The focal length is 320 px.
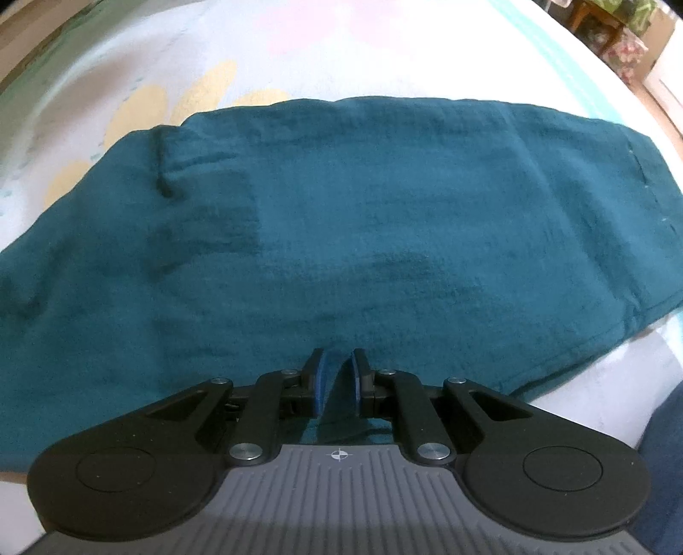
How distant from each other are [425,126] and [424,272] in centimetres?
11.3

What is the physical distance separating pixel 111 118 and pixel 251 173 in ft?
0.710

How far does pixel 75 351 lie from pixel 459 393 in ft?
0.664

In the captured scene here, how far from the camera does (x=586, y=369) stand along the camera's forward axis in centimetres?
14.7

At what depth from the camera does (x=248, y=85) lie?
0.789 feet

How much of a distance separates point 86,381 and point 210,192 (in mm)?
138

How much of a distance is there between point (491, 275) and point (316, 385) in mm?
119

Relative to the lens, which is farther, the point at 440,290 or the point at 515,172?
the point at 515,172

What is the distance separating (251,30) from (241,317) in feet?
1.200

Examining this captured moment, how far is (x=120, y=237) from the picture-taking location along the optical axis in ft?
0.551

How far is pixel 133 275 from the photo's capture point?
0.532 ft

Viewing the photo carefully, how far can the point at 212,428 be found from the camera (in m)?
0.071

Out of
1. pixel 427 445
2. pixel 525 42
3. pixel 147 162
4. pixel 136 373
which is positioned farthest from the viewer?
pixel 525 42

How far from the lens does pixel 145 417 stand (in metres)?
0.065

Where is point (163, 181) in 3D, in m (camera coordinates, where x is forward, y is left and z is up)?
(0.182, 0.117, 0.067)

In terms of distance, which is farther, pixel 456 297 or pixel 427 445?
pixel 456 297

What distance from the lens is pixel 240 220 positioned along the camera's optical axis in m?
0.172

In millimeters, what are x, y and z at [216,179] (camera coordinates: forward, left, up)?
(179, 75, 63)

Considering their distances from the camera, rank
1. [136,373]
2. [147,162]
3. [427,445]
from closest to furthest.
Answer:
[427,445], [136,373], [147,162]

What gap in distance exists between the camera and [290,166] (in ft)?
0.614

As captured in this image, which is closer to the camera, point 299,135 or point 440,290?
point 440,290

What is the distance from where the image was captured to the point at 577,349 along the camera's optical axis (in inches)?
5.89

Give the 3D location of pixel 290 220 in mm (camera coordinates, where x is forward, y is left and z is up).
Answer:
(175, 27, 34)
